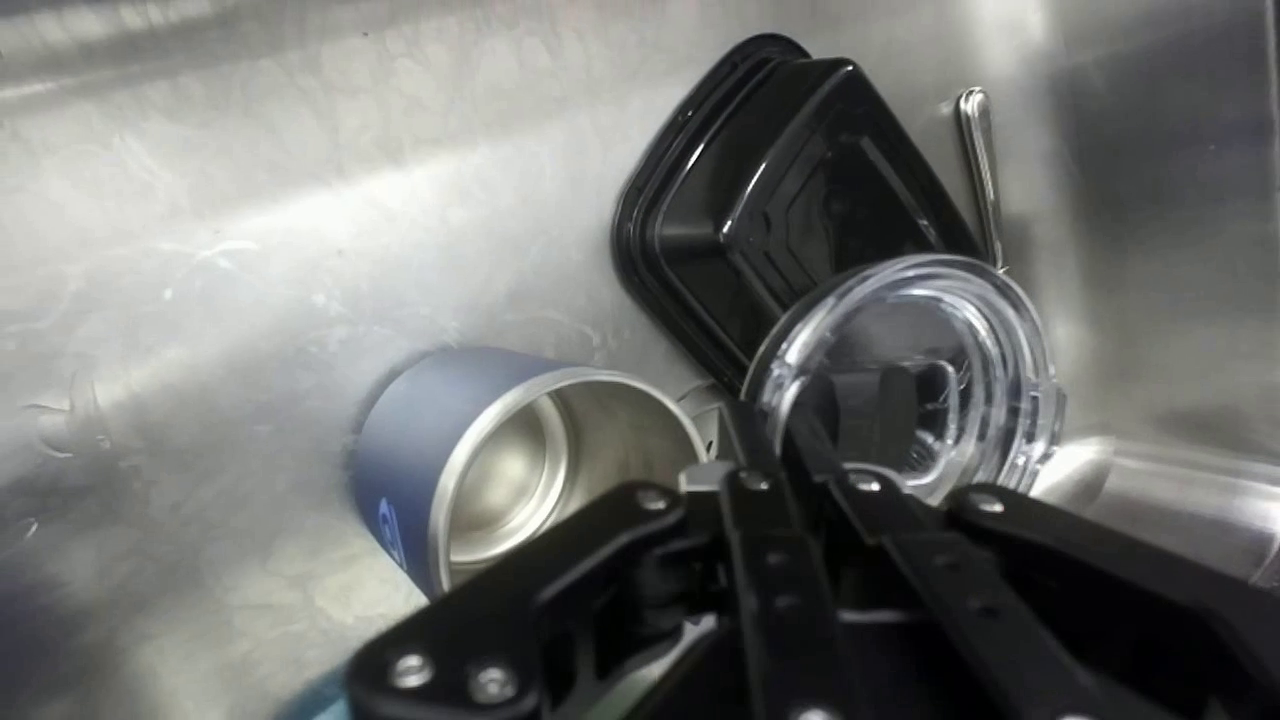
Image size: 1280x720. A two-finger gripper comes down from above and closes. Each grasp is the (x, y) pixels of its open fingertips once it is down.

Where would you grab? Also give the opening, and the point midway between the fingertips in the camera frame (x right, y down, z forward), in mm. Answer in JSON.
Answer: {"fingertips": [[397, 587], [531, 326]], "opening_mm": 87, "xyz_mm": [-52, 27, 222]}

